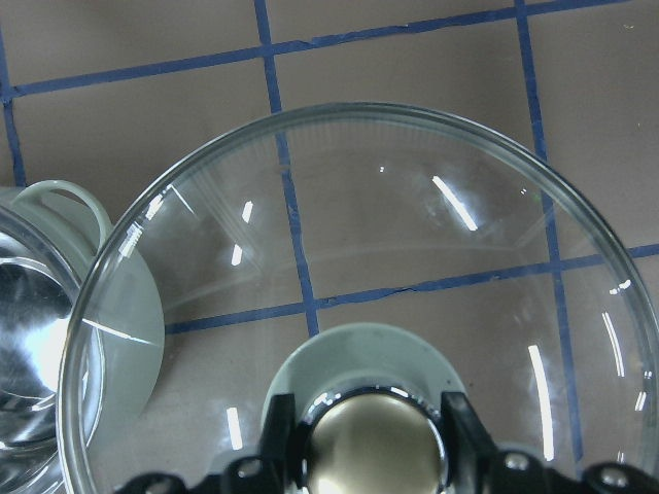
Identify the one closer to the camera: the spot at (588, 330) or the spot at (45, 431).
spot at (45, 431)

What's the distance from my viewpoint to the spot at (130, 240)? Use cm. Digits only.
20.4

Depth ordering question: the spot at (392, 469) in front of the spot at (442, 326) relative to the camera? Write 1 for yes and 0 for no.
1

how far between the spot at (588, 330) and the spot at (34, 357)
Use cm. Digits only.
49.2

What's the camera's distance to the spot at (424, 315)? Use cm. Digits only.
44.5

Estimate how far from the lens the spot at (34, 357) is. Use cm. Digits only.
39.8

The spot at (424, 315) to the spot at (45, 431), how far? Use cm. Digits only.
33.7

